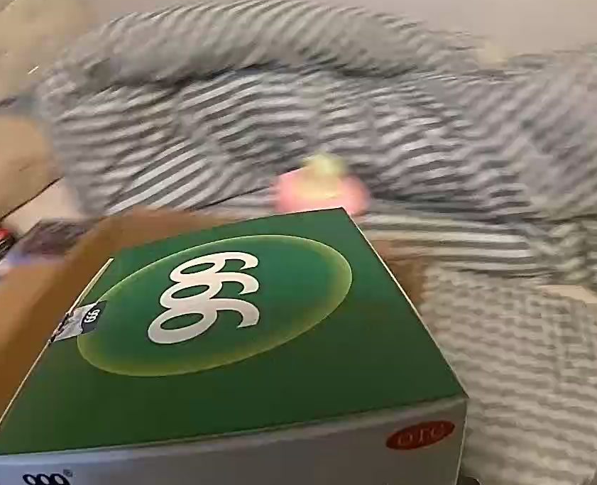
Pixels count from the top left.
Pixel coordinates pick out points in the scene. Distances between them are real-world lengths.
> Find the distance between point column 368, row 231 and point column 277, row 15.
28.1 cm
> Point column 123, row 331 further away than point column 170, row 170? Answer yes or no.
no
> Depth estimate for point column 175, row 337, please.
7.3 cm
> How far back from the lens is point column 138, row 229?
31.7 cm
